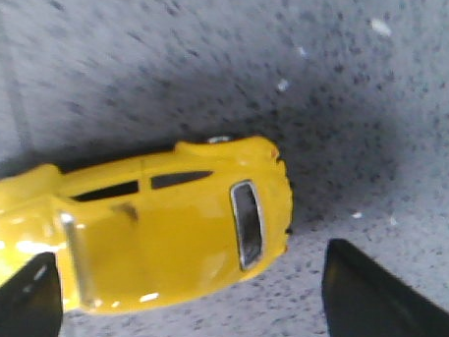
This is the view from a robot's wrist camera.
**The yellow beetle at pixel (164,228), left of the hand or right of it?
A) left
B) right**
A)

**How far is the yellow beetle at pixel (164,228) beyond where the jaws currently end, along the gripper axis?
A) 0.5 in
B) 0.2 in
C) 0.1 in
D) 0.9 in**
D)

